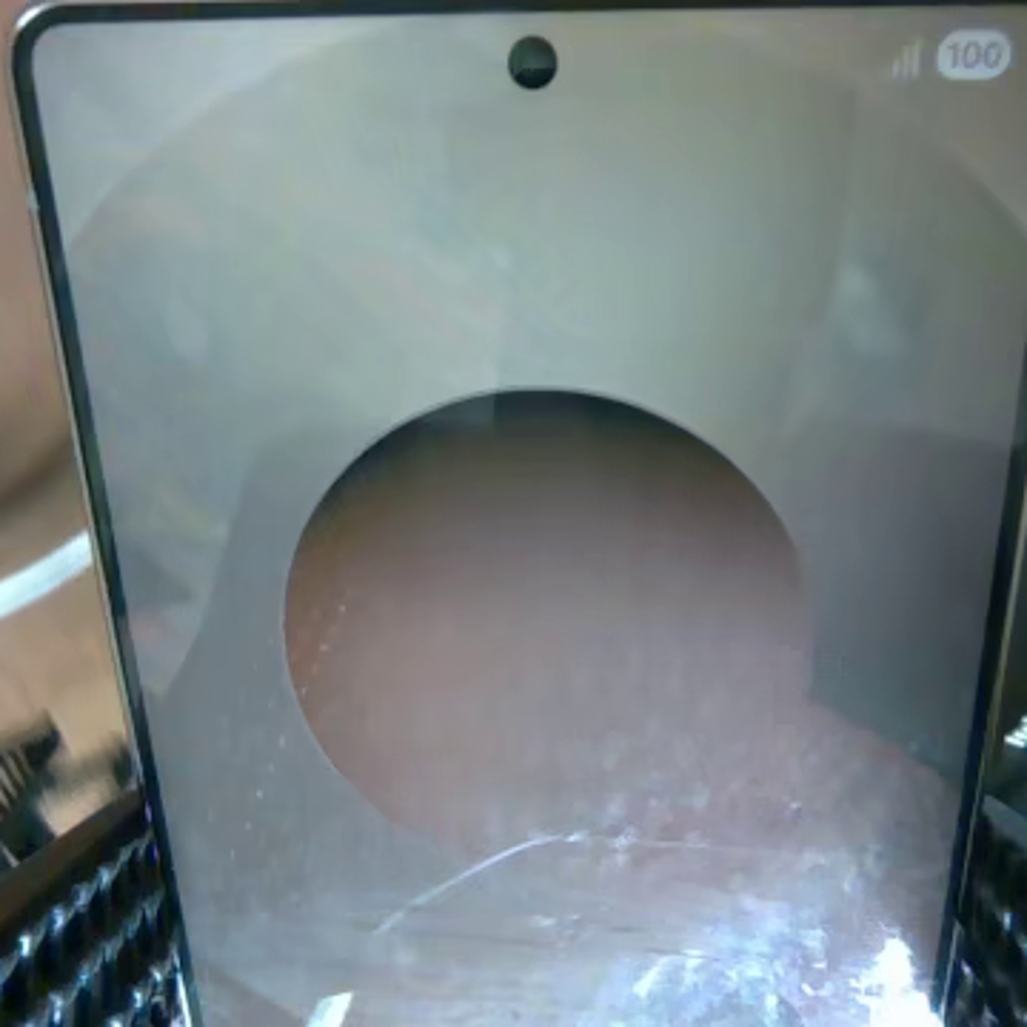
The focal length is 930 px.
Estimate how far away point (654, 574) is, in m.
0.077
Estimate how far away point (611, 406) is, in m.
0.073
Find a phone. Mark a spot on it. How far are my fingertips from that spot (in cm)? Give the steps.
Where the fingertips would meet: pixel (571, 843), depth ≈ 9.5 cm
Phone: pixel (552, 286), depth ≈ 7.0 cm
Ahead = object depth − fingertip depth = 7.0 − 9.5 = -2.5 cm
Right of the fingertips ≈ -0.1 cm
Down from the fingertips ≈ -5.1 cm
Straight-line distance = √(ahead² + right² + down²) = √((-2.5)² + (-0.1)² + (-5.1)²) = 5.7 cm
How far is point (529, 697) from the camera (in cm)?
8.1
